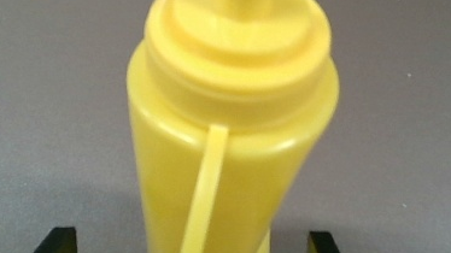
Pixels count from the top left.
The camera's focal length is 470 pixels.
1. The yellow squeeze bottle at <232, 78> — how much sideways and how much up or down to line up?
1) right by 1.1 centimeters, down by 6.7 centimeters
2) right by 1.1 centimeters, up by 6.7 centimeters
2) right by 1.1 centimeters, up by 6.7 centimeters
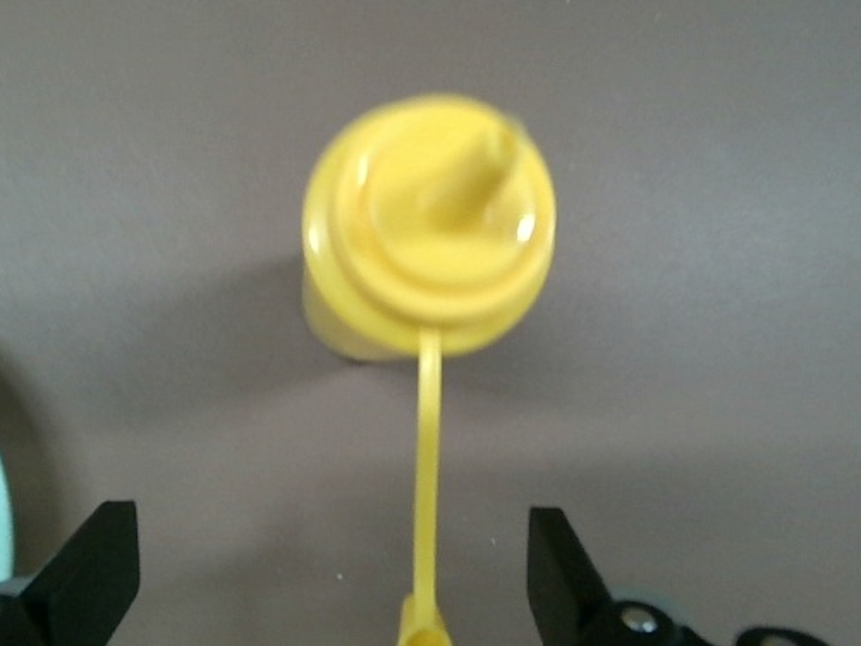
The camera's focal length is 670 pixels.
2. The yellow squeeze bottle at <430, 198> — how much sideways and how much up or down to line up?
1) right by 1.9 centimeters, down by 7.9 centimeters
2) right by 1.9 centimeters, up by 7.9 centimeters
2) right by 1.9 centimeters, up by 7.9 centimeters
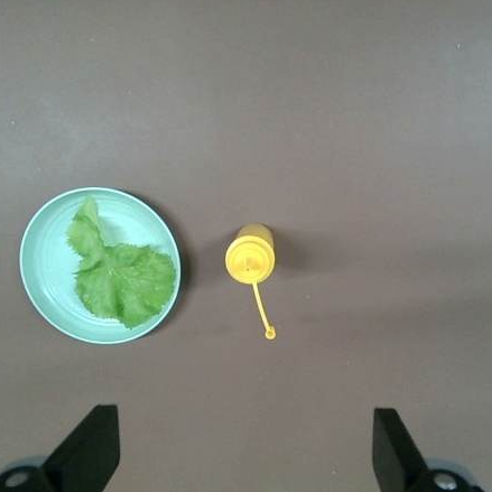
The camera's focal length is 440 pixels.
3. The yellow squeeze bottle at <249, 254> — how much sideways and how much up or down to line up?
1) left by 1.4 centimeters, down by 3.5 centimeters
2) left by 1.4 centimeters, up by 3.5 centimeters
2) left by 1.4 centimeters, up by 3.5 centimeters
